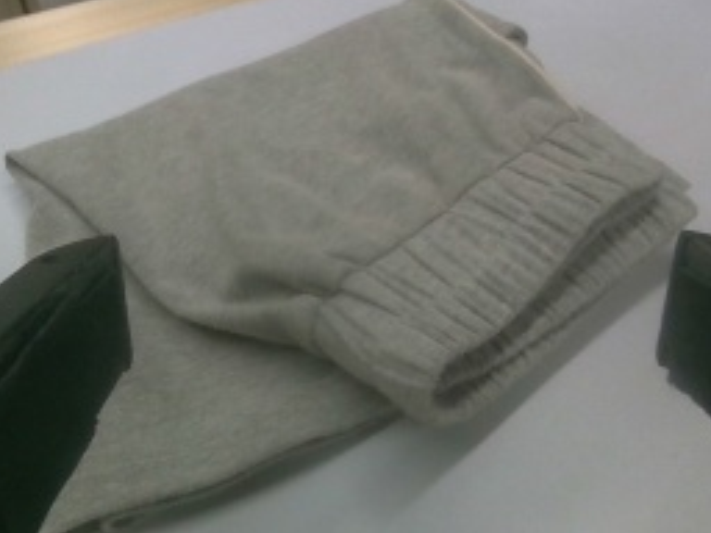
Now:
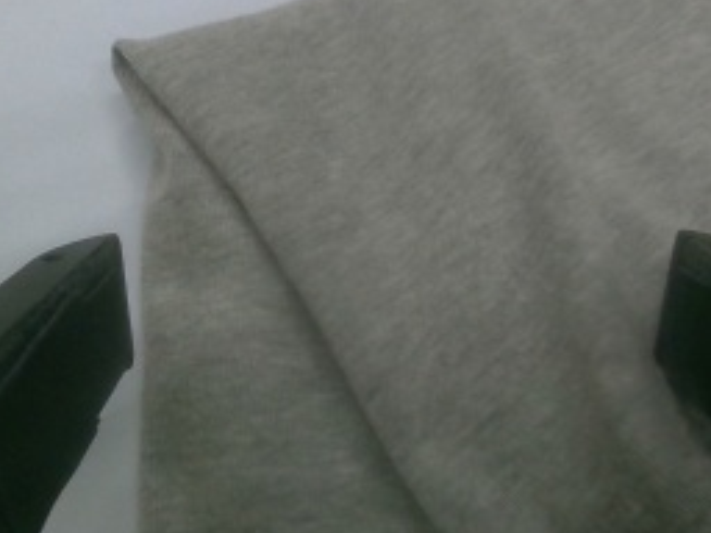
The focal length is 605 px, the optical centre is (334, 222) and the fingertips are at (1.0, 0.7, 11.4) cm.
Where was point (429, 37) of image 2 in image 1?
[166, 124]
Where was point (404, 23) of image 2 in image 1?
[155, 120]
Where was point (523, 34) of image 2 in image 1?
[213, 115]
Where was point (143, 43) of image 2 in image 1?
[17, 149]
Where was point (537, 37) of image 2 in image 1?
[221, 115]
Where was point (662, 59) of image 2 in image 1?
[285, 115]
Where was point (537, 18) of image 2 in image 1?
[222, 107]
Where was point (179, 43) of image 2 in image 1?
[36, 145]
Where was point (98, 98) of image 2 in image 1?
out of view
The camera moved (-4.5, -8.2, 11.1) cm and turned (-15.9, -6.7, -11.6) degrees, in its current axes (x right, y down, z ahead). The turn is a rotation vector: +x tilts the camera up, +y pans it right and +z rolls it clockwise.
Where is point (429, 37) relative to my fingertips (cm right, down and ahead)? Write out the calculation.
In image 1: (166, 124)
Lens distortion: small
With the camera's turn undone = (166, 124) rotated by (15.9, 6.7, 11.6) degrees = (270, -84)
Disparity in x = 270 − 429 = -159 px
Pixels from centre = 270 − 334 = -64 px
Depth = (focal length × move right − pixels from centre × move ahead) ÷ disparity = (605 × (-4.5) − (-64) × 11.1) ÷ (-159) = (-2722.5 − (-710.4)) ÷ (-159) = -2012.1 ÷ (-159) = 12.7 cm
Right of the camera = (x − centre x) × depth ÷ focal length = (429 − 334) × 12.7 ÷ 605 = 2.0 cm
Down from the camera = (y − centre y) × depth ÷ focal length = (37 − 222) × 12.7 ÷ 605 = -3.9 cm
Offset = (right, down, depth) − fingertips = (2.0, -3.9, 12.7) − (1.0, 0.7, 11.4) = (1.0, -4.6, 1.3) cm
Between the fingers? no
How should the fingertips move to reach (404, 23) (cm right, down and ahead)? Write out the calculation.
In image 1: (155, 120)
Lens distortion: small
With the camera's turn undone = (155, 120) rotated by (15.9, 6.7, 11.6) degrees = (259, -90)
Disparity in x = 259 − 404 = -145 px
Pixels from centre = 259 − 334 = -75 px
Depth = (focal length × move right − pixels from centre × move ahead) ÷ disparity = (605 × (-4.5) − (-75) × 11.1) ÷ (-145) = (-2722.5 − (-832.5)) ÷ (-145) = -1890 ÷ (-145) = 13.0 cm
Right of the camera = (x − centre x) × depth ÷ focal length = (404 − 334) × 13.0 ÷ 605 = 1.5 cm
Down from the camera = (y − centre y) × depth ÷ focal length = (23 − 222) × 13.0 ÷ 605 = -4.3 cm
Offset = (right, down, depth) − fingertips = (1.5, -4.3, 13.0) − (1.0, 0.7, 11.4) = (0.5, -5.0, 1.6) cm
Between the fingers? no
